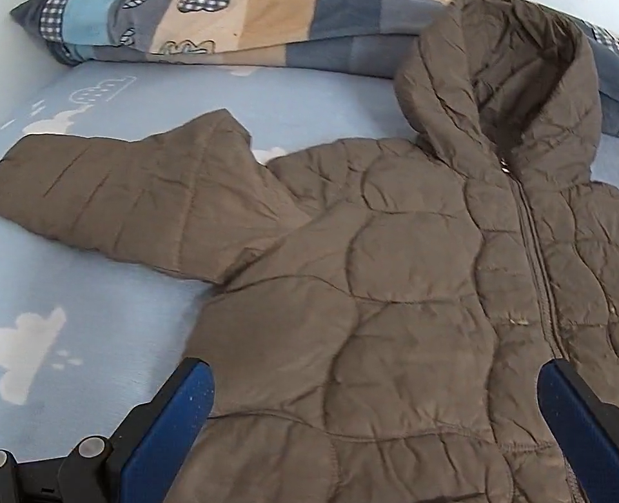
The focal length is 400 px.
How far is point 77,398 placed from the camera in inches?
9.35

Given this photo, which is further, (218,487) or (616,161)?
(616,161)

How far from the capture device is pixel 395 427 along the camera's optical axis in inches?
7.66

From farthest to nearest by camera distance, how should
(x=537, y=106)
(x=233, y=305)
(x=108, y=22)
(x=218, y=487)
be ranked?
(x=108, y=22)
(x=537, y=106)
(x=233, y=305)
(x=218, y=487)

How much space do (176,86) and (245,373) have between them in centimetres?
52.7

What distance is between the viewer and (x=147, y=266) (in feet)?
0.97

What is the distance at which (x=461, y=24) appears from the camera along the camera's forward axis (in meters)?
0.38

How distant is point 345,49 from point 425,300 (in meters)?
0.48

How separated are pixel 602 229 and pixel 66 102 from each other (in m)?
0.80

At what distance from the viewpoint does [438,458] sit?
18.1 cm

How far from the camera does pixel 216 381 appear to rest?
0.713 ft

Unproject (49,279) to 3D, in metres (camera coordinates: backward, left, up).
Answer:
(-0.310, 0.243, -0.026)

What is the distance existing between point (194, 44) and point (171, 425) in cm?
66.1

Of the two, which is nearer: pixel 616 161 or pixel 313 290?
pixel 313 290

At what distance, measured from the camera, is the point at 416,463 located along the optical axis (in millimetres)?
179

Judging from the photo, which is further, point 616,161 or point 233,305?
point 616,161

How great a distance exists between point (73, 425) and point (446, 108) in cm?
45.3

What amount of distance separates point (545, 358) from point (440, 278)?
0.09 metres

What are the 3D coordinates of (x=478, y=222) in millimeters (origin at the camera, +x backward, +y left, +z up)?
(-316, -143, 25)

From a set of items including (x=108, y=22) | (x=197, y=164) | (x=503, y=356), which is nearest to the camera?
(x=503, y=356)

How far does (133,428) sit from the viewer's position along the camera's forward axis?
0.08 metres

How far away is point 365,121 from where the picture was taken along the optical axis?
0.50 meters

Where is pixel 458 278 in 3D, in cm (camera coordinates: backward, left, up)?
(-27.0, -10.6, -2.0)
